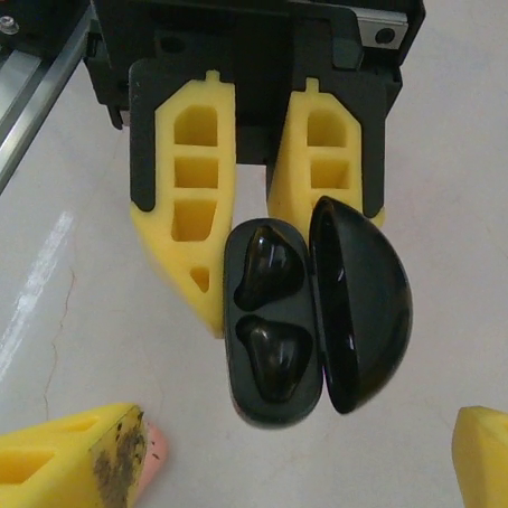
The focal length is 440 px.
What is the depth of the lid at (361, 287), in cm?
9.0
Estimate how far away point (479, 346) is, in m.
0.342
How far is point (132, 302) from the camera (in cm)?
28.8
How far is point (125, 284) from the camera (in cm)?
29.1
